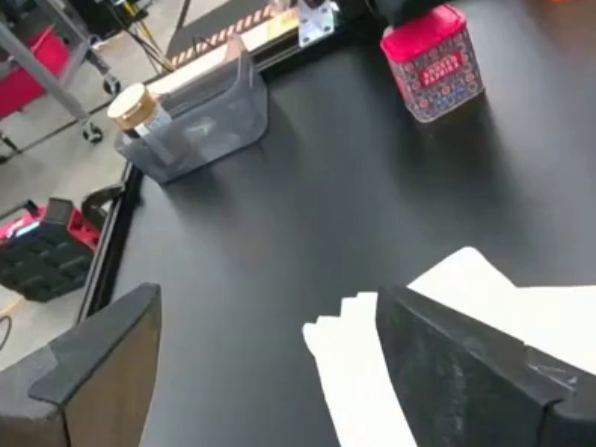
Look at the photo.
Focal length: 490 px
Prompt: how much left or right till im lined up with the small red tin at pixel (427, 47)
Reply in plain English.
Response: From here, 159 mm to the right.

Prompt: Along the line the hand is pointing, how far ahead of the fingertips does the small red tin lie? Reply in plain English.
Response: Estimated 339 mm.

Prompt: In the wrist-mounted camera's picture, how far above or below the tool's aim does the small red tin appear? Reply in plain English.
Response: I'd say 50 mm up.

